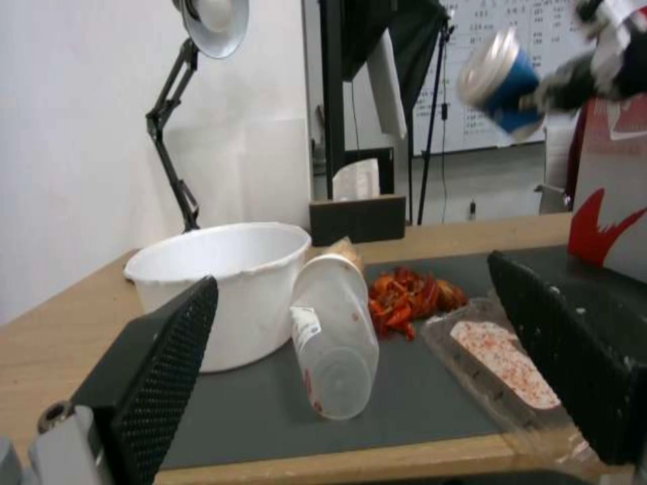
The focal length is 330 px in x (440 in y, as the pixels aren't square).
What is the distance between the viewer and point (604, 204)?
501 millimetres

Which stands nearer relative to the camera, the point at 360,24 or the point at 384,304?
the point at 384,304

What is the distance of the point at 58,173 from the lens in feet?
2.693

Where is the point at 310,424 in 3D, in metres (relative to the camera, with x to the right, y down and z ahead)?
(-0.010, 0.112, 0.274)

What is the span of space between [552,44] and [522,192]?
2.928 ft

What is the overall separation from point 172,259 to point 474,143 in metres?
2.631

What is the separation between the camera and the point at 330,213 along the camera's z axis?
748 millimetres

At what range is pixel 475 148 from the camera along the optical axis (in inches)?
102.04

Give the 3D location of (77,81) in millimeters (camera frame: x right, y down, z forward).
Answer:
(-593, -300, 782)

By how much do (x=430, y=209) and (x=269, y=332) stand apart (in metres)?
2.738

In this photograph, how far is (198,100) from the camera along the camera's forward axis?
80.6 centimetres

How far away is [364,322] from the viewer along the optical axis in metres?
0.325

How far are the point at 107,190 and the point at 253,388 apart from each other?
0.730 meters

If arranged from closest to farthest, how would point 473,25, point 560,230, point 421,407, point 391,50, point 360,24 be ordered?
point 421,407 < point 560,230 < point 360,24 < point 391,50 < point 473,25

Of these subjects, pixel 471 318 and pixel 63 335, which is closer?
pixel 471 318

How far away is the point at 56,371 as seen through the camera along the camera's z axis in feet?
1.276

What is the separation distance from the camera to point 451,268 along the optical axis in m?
0.578

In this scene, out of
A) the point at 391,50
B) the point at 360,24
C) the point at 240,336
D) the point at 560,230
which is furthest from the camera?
the point at 391,50

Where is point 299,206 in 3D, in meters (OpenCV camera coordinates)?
(-0.058, -0.075, 0.827)

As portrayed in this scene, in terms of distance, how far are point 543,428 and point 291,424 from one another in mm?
190

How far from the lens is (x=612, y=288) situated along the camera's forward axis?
0.462 meters

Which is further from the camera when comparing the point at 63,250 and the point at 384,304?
the point at 63,250

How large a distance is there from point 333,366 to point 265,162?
1.997 feet
